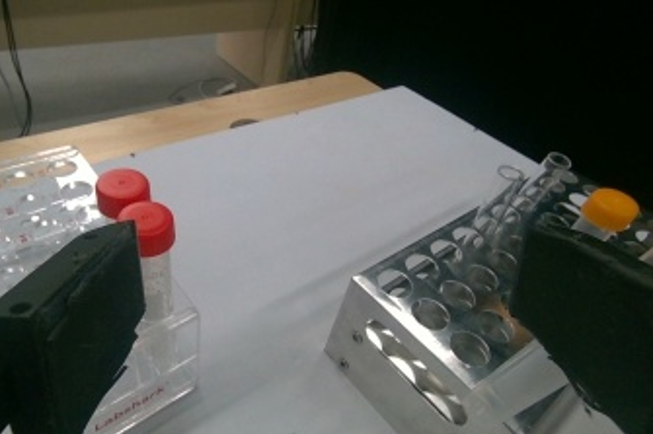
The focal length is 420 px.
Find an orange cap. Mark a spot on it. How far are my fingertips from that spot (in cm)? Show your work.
Where the fingertips would meet: pixel (320, 241), depth ≈ 11.2 cm
Orange cap: pixel (611, 209), depth ≈ 20.2 cm
Ahead = object depth − fingertip depth = 20.2 − 11.2 = 9.0 cm
Right of the fingertips ≈ 14.8 cm
Down from the fingertips ≈ -1.4 cm
Straight-line distance = √(ahead² + right² + down²) = √(9.0² + 14.8² + (-1.4)²) = 17.4 cm
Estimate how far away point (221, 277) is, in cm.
30.3
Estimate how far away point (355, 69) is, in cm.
139.4
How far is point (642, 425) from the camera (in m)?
0.065
